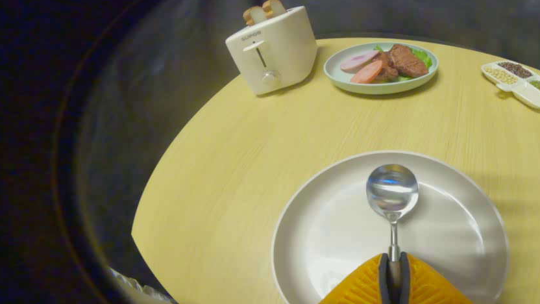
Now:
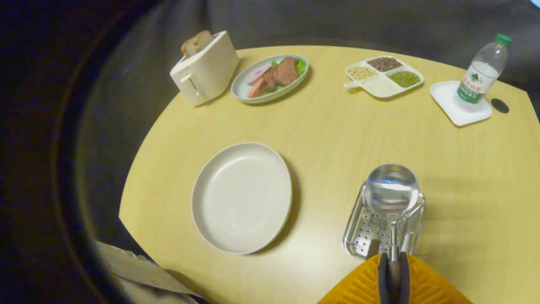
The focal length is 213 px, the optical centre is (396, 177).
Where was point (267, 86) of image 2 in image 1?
[387, 72]
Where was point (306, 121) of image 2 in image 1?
[464, 126]
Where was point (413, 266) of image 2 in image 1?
on the gripper
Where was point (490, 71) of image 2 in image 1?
out of view
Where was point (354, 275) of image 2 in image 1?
on the gripper
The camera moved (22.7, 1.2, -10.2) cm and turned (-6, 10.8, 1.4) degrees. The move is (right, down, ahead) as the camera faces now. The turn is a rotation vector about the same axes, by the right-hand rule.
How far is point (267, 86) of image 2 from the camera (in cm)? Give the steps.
Same point in image 1: (387, 72)
Lens distortion: too large to triangulate
Estimated depth ≈ 40.1 cm
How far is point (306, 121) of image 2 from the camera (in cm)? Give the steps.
Same point in image 1: (464, 126)
Lens distortion: too large to triangulate
Estimated depth ≈ 39.6 cm
